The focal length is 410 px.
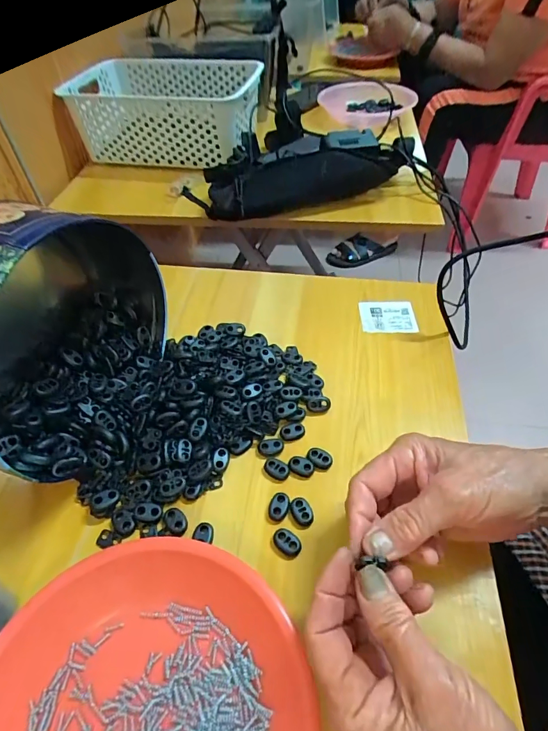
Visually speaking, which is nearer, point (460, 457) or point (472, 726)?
point (472, 726)

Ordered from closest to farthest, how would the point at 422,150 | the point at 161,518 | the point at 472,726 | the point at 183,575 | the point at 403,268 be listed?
the point at 472,726 < the point at 183,575 < the point at 161,518 < the point at 422,150 < the point at 403,268

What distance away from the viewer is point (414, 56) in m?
1.015

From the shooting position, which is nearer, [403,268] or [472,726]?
[472,726]

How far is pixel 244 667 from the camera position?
0.252m

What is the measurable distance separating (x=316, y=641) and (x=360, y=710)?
0.112 ft

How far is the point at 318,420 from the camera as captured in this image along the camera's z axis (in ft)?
1.222

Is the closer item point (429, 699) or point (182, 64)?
point (429, 699)

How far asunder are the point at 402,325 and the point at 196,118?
0.467 m

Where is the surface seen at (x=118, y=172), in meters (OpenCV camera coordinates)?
(-0.278, -0.345, 0.739)

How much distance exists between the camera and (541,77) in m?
0.976

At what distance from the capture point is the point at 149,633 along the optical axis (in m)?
0.267

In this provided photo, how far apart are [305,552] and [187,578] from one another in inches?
3.32

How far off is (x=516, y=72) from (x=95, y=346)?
123.7 centimetres

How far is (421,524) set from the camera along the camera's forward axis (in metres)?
0.235

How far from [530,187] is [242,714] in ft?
5.874

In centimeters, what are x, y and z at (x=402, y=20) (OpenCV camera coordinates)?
(36.5, -97.8, 116.9)

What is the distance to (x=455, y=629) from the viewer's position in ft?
0.889

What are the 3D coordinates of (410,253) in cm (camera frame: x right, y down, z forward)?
(44.1, -36.2, 133.1)

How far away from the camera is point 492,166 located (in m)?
1.143

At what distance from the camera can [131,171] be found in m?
0.735

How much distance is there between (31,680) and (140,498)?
0.397 ft

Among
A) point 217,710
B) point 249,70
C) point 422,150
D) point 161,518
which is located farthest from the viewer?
point 422,150
